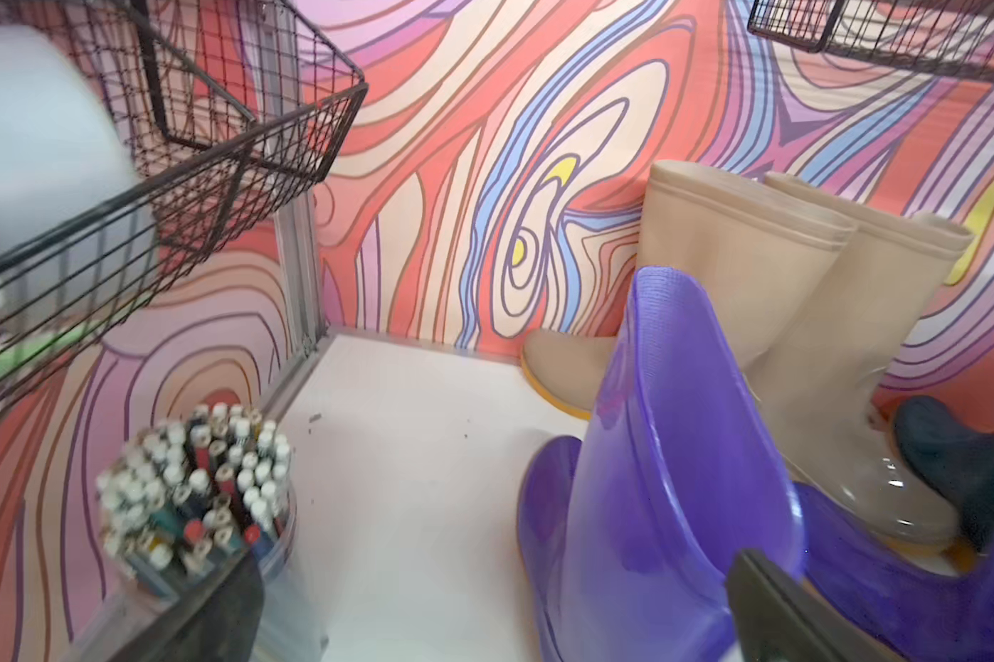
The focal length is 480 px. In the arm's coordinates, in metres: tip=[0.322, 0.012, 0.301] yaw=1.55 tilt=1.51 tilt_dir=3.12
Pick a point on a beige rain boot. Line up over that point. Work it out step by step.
Beige rain boot: pixel (748, 239)
Going straight down, the gripper lands: below the image
Offset right in the image ≈ 0.211 m
Offset up in the image ≈ 0.301 m
Image right, in the arm's axes = (cos(yaw), sin(yaw)) = (cos(1.55), sin(1.55)) = (0.021, 1.000)
Image up, in the arm's axes = (-sin(yaw), cos(yaw)) = (-1.000, 0.021)
Move = offset right * image right + offset up * image up = 0.211 * (0.021, 1.000) + 0.301 * (-1.000, 0.021) = (-0.297, 0.217) m
Goal = tip + move = (0.322, 0.012) + (-0.297, 0.217) = (0.025, 0.229) m
Distance to move = sqrt((-0.297)^2 + 0.217^2) = 0.368 m
Lined up before the move (within 0.02 m)? 0.368 >= 0.02, so no
